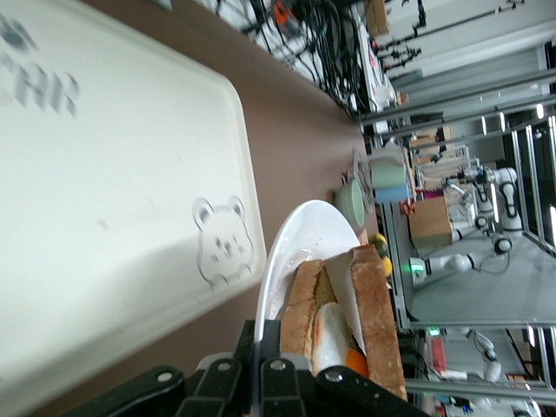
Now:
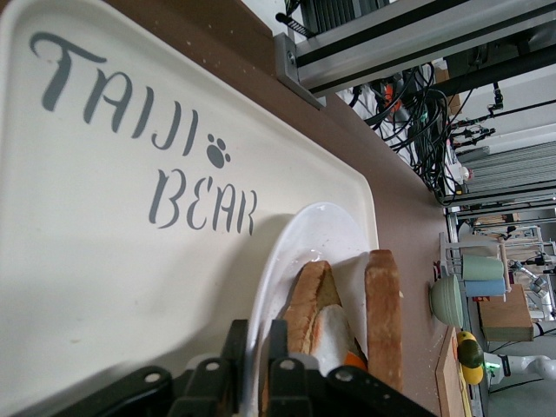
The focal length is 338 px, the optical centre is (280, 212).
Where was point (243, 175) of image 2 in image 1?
[58, 64]
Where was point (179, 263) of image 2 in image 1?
out of view
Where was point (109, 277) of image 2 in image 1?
out of view
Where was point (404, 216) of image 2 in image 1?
[298, 127]
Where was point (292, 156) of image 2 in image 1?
[126, 53]
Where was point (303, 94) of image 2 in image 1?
out of view
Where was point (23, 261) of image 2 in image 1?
out of view
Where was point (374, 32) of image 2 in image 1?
out of view
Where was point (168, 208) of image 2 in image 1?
out of view
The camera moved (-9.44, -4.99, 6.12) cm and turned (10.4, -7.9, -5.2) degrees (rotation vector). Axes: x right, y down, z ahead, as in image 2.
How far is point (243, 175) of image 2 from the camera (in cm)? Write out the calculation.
In image 1: (58, 64)
Lens distortion: small
Without the rotation = (58, 64) rotated by (-10.4, 7.9, 5.2) degrees = (140, 125)
Parallax in x = 140 - 243 = -103 px
Pixels from centre = 140 - 280 = -140 px
Depth = (focal length * move right - pixels from centre * move ahead) / parallax = (338 * (-9.44) - (-140) * 6.12) / (-103) = (-3190.72 - (-856.8)) / (-103) = -2333.92 / (-103) = 22.7 cm
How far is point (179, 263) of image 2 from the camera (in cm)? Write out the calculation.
In image 1: out of view, so can't triangulate
Estimated depth ~ 16.4 cm
